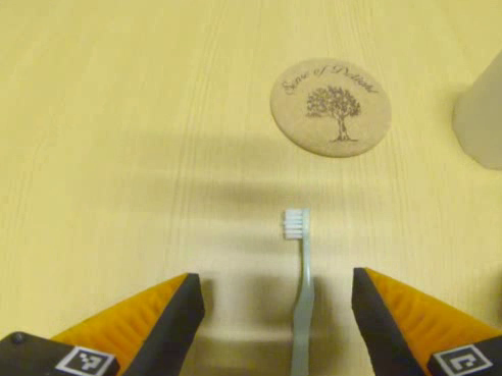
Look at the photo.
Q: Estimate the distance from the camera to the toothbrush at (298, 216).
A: 179 millimetres
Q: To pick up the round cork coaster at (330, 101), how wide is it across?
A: 82 millimetres
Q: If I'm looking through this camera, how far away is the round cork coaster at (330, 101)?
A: 215 millimetres
